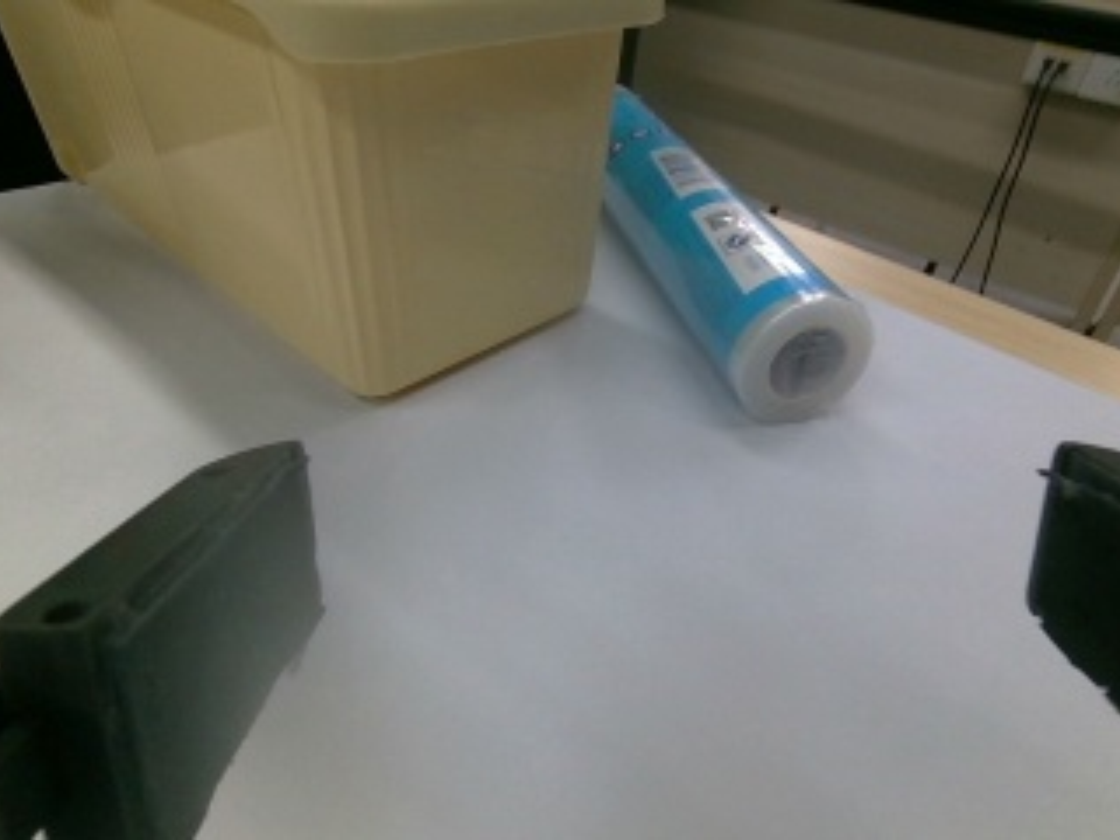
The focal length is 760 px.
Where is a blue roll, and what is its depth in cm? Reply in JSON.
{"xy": [736, 264], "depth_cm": 31.8}
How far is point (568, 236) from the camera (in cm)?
33.8
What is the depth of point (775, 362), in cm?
29.8
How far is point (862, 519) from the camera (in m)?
0.277
